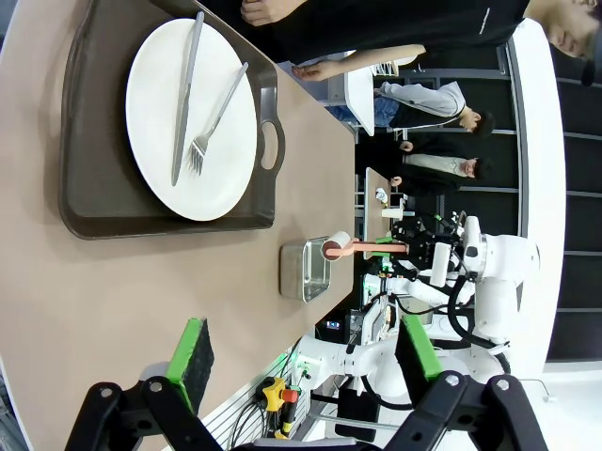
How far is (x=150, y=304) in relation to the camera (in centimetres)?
35.4

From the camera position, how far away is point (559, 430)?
8.654ft

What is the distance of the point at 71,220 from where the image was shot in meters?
0.247

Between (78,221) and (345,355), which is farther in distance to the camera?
(345,355)

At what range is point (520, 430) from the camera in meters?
0.072

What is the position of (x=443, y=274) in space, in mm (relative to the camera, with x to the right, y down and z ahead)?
(262, 80, 579)

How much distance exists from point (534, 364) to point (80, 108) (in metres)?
5.619

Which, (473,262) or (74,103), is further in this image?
(473,262)

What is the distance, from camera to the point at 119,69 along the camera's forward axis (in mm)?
289

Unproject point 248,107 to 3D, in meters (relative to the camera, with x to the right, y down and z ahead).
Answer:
(-0.077, -0.188, 0.492)

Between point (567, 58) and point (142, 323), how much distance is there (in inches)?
217.02

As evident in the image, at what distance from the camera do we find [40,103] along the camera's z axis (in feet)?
0.703

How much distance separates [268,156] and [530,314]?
485.3 centimetres

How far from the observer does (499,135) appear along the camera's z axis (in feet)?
13.224

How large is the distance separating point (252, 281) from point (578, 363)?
5786mm

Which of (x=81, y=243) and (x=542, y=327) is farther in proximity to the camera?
(x=542, y=327)

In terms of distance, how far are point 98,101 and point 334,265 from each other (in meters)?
0.847

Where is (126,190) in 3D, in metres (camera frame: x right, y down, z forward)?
(-0.177, -0.042, 0.317)

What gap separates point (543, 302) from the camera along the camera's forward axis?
3.835m

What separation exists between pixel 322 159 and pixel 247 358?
1.790 ft

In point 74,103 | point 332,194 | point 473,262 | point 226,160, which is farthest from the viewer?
point 332,194

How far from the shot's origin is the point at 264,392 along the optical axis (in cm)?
86.8

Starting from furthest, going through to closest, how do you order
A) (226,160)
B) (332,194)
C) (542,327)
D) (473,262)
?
1. (542,327)
2. (332,194)
3. (473,262)
4. (226,160)
